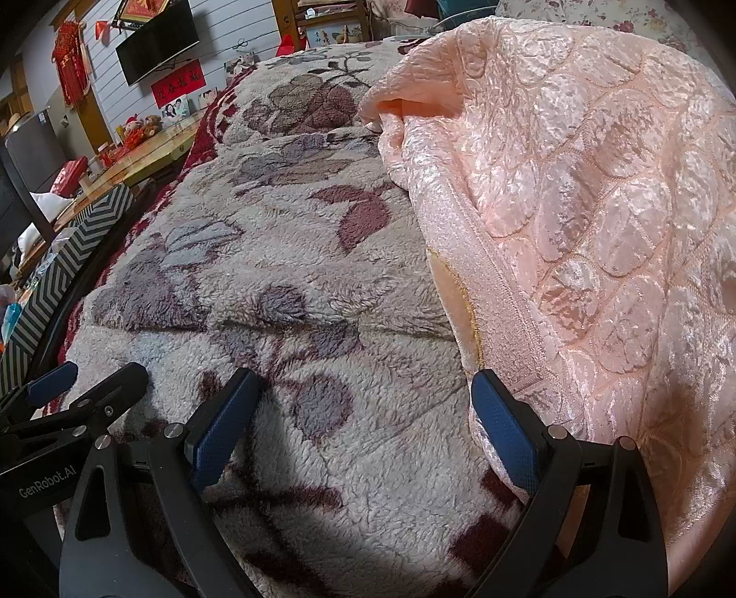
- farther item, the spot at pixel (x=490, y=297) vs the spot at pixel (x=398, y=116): the spot at pixel (x=398, y=116)
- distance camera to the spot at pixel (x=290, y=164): 25.2 cm
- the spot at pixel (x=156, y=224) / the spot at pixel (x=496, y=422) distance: 30.9 cm
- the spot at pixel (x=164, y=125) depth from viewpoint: 146.4 cm
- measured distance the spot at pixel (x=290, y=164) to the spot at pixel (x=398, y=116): 11.6 cm
